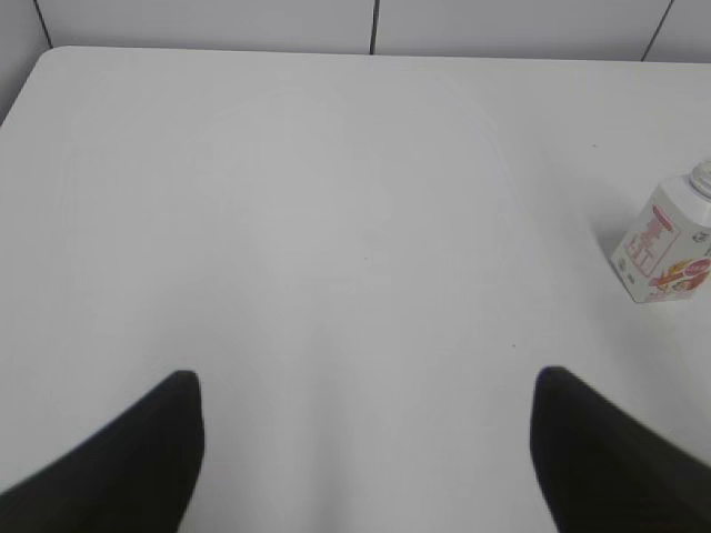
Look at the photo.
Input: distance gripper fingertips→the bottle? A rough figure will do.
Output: about 0.40 meters
